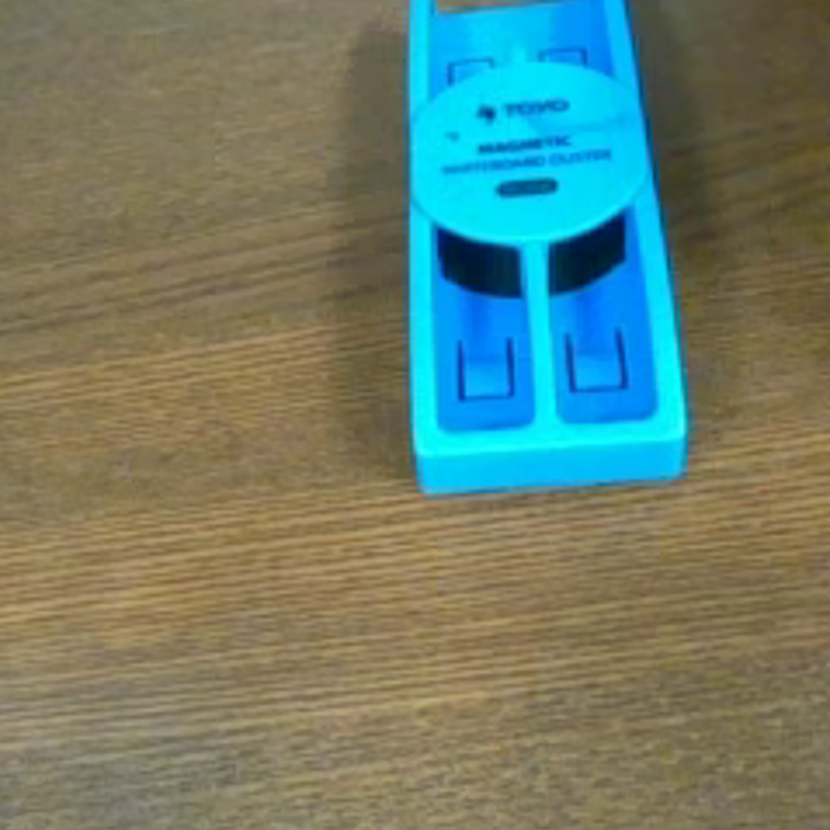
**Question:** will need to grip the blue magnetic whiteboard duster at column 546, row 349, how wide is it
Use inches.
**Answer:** ~2.0 in

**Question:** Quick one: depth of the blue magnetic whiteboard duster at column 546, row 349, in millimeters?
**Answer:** ~222 mm

